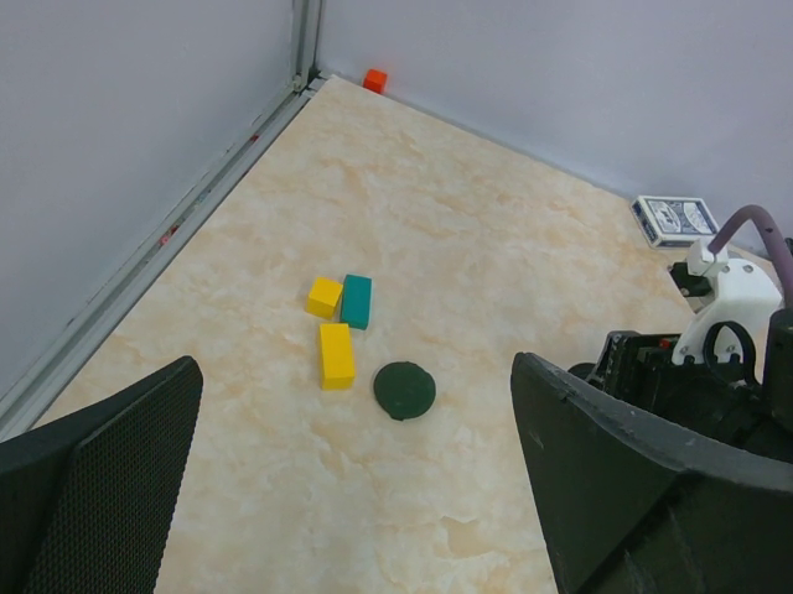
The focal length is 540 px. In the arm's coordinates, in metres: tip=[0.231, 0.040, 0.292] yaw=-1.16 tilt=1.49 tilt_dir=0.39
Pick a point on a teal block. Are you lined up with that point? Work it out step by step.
Teal block: pixel (356, 302)
Spot straight below the gripper: (285, 552)
Gap right in the image ~ 0.048 m
Gap up in the image ~ 0.207 m
Image right, in the arm's axes = (cos(yaw), sin(yaw)) = (cos(-1.16), sin(-1.16)) = (0.399, -0.917)
Image up, in the arm's axes = (-sin(yaw), cos(yaw)) = (0.917, 0.399)
Move = gap right * image right + gap up * image up = 0.048 * (0.399, -0.917) + 0.207 * (0.917, 0.399) = (0.209, 0.039) m
Goal = tip + move = (0.231, 0.040) + (0.209, 0.039) = (0.440, 0.079) m
Length of the move = sqrt(0.209**2 + 0.039**2) = 0.213 m
Lined up (within 0.02 m)? 0.213 >= 0.02, so no
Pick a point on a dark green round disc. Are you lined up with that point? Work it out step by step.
Dark green round disc: pixel (403, 384)
Spot straight below the gripper: (285, 552)
Gap right in the image ~ 0.089 m
Gap up in the image ~ 0.132 m
Image right, in the arm's axes = (cos(yaw), sin(yaw)) = (cos(-1.16), sin(-1.16)) = (0.399, -0.917)
Image up, in the arm's axes = (-sin(yaw), cos(yaw)) = (0.917, 0.399)
Move = gap right * image right + gap up * image up = 0.089 * (0.399, -0.917) + 0.132 * (0.917, 0.399) = (0.157, -0.029) m
Goal = tip + move = (0.231, 0.040) + (0.157, -0.029) = (0.388, 0.011) m
Length of the move = sqrt(0.157**2 + (-0.029)**2) = 0.160 m
Lined up (within 0.02 m)? 0.160 >= 0.02, so no
